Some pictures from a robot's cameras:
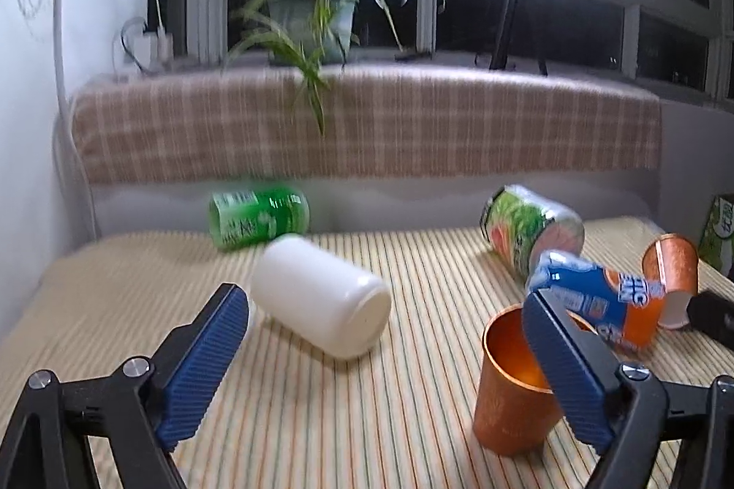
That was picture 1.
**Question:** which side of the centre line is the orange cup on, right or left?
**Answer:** right

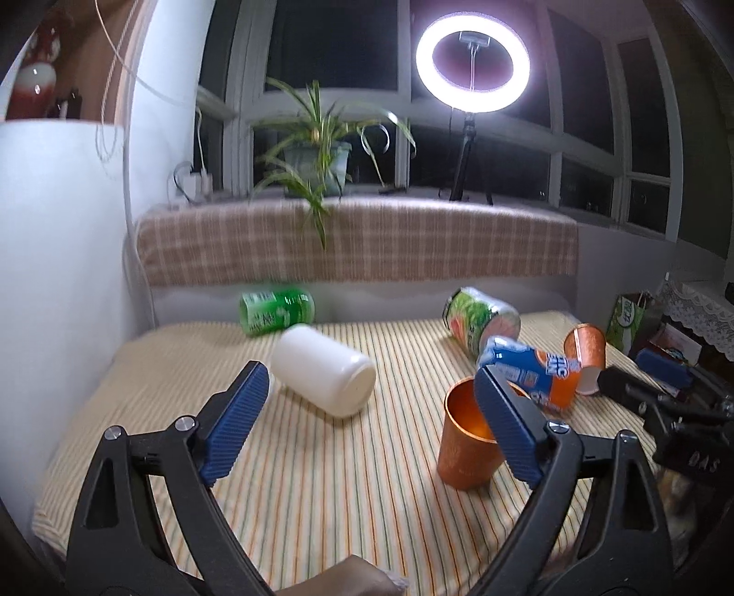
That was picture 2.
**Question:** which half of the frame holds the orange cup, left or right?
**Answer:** right

